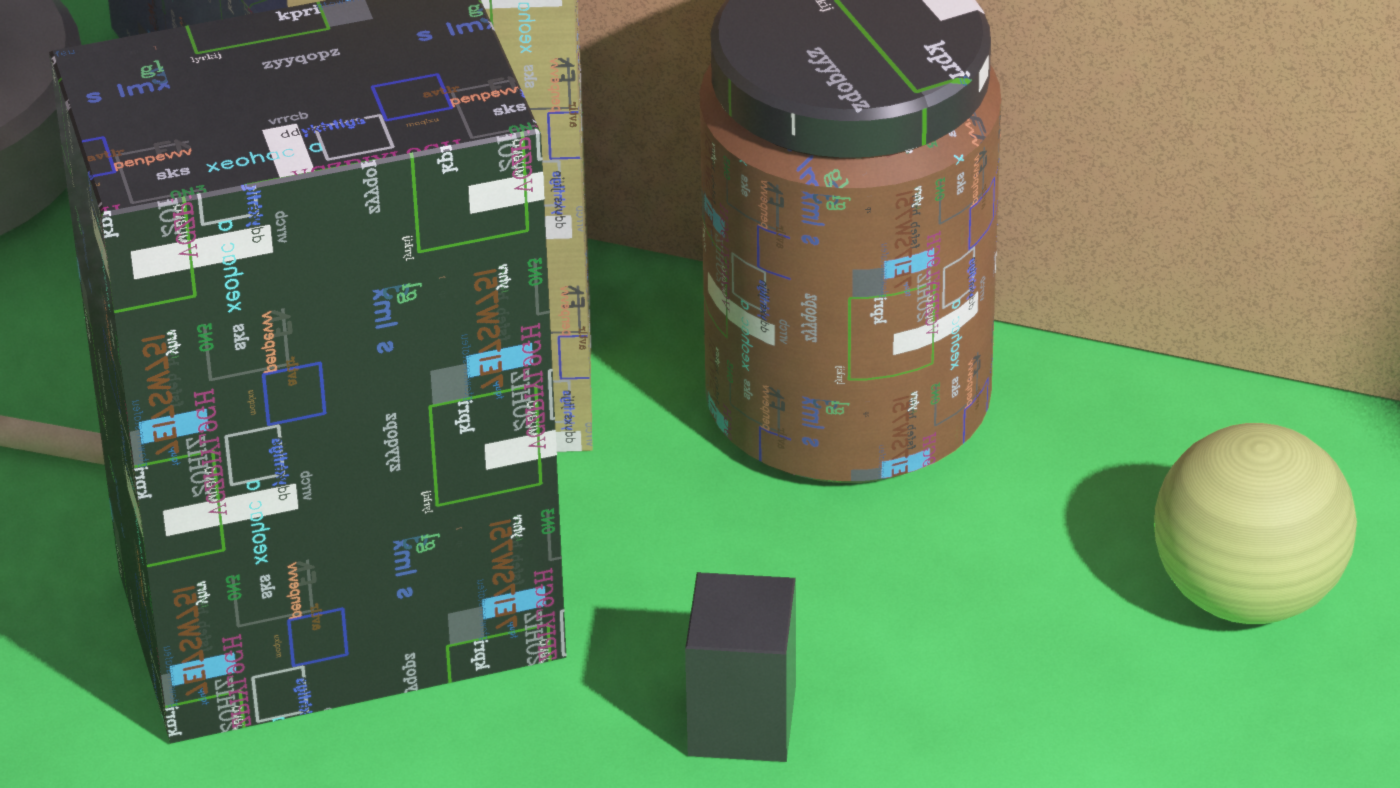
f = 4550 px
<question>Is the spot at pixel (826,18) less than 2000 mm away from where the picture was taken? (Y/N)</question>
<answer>Y</answer>
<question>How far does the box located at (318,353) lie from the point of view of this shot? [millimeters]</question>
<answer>It's about 1035 mm away.</answer>
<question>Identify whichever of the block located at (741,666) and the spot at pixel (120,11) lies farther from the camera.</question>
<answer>Farther: the spot at pixel (120,11)</answer>
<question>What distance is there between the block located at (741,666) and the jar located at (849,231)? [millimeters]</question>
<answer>Around 112 mm.</answer>
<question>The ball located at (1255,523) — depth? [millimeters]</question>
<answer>About 1092 mm.</answer>
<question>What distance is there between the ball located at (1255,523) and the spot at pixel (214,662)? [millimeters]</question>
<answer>About 251 mm.</answer>
